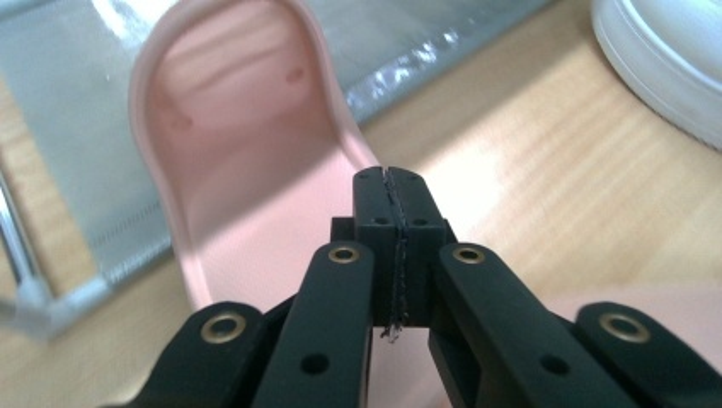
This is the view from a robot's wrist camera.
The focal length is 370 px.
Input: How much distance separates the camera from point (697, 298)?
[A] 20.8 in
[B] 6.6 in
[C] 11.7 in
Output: B
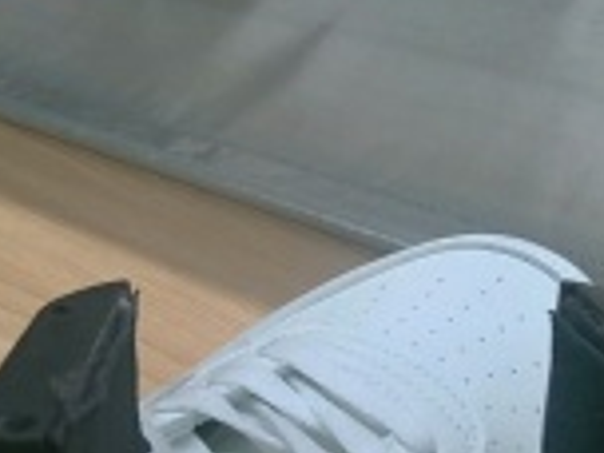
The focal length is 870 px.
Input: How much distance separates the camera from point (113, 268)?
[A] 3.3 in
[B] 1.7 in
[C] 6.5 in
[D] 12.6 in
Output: D
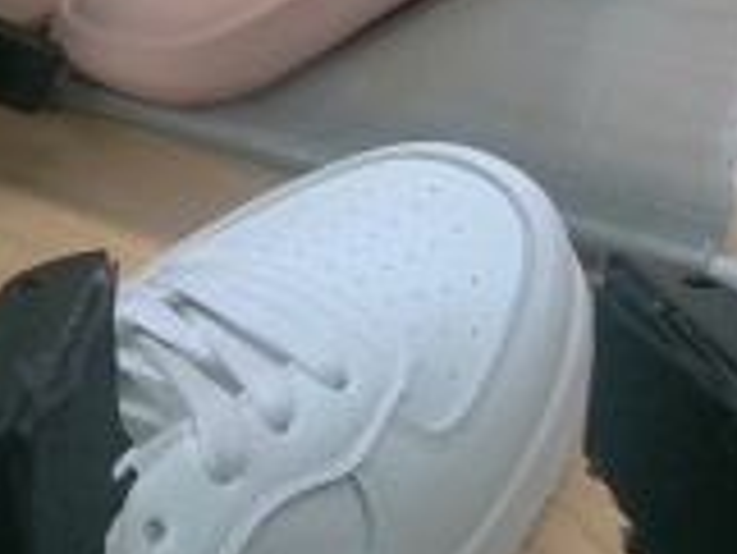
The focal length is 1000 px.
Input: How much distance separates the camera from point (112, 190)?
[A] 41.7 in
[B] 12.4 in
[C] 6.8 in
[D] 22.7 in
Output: B
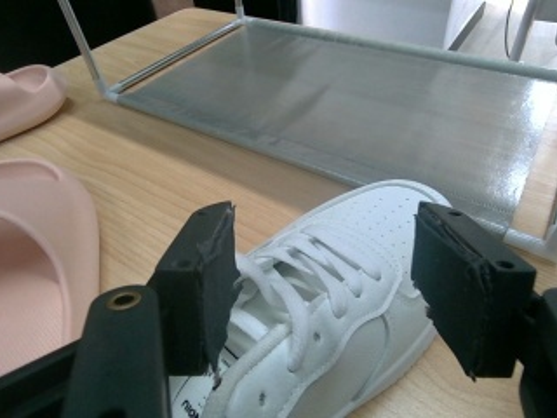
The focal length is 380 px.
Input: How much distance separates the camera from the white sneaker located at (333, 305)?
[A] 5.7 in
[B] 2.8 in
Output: A
